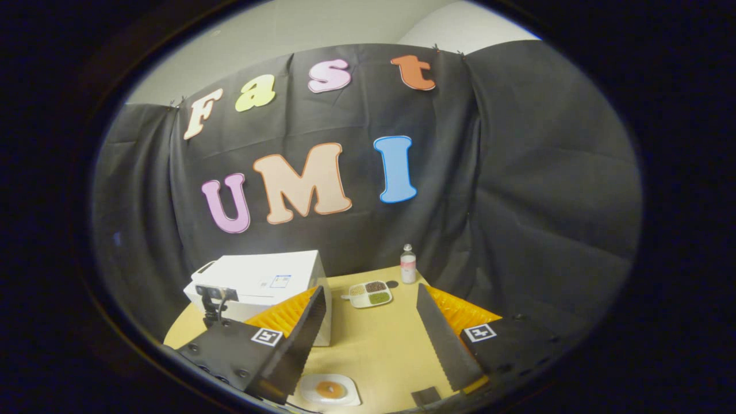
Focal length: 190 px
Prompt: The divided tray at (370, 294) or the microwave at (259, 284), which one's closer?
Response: the microwave

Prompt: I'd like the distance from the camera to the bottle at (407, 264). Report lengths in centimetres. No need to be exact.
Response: 66 centimetres

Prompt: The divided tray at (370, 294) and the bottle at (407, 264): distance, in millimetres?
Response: 194 millimetres

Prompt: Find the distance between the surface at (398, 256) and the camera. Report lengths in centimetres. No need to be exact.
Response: 83 centimetres

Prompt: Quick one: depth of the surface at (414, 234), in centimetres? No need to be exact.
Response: 80 centimetres

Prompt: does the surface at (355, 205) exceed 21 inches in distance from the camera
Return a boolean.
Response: true

